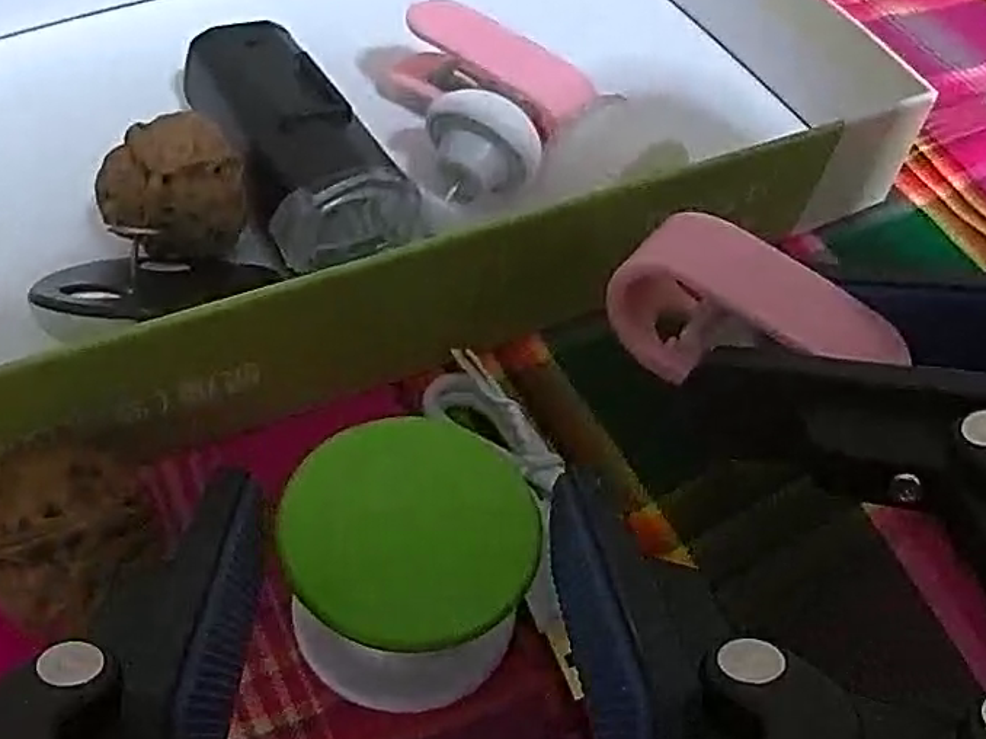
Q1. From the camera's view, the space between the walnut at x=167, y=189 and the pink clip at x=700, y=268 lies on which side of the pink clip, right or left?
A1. left

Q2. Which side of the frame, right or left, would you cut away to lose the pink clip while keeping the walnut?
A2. right

